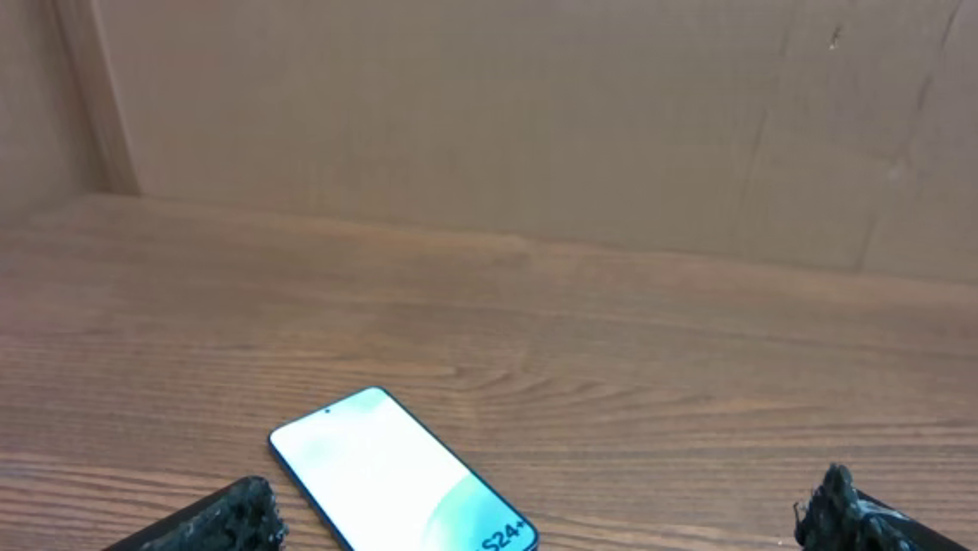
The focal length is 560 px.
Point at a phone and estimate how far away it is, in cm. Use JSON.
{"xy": [434, 536], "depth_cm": 27.0}
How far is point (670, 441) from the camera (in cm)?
35.5
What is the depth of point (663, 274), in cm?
56.7
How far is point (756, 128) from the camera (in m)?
0.557
